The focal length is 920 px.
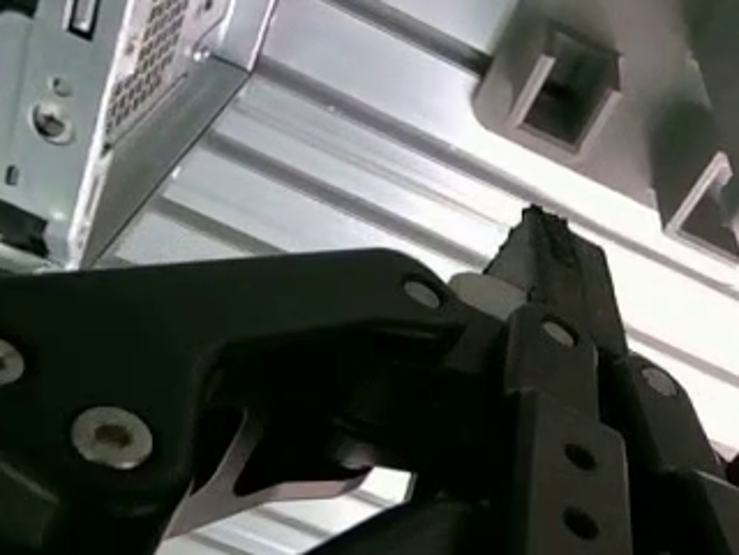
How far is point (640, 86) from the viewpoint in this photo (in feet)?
1.10

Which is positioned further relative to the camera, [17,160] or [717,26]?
[717,26]

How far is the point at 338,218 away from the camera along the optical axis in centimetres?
39.7

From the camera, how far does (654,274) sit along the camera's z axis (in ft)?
1.26

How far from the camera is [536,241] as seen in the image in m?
0.15

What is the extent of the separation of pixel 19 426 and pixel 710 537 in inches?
2.59

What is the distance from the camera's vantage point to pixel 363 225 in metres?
0.40

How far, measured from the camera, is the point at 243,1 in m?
0.34

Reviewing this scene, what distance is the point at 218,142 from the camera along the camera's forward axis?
0.39 m

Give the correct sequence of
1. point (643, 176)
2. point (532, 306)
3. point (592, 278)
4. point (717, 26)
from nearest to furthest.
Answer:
point (532, 306), point (592, 278), point (717, 26), point (643, 176)

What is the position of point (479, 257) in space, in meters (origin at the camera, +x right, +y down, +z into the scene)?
(0.048, -0.008, 0.394)

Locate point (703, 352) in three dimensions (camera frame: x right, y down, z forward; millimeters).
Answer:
(151, 34, 400)

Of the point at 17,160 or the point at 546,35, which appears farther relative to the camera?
the point at 546,35

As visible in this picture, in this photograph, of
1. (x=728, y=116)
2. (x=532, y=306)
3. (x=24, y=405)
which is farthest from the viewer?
(x=728, y=116)

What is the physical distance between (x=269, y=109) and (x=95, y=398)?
0.30 metres

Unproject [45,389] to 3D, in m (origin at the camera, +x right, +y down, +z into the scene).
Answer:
(-0.027, 0.010, 0.080)

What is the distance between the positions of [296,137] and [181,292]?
0.942 feet

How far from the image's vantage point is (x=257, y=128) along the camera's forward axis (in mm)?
382

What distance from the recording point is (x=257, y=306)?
10.2 cm

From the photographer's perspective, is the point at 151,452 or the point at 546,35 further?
the point at 546,35

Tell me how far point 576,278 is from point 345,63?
0.23 metres

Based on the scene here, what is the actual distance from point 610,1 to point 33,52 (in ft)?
0.68

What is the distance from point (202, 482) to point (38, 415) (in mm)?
26
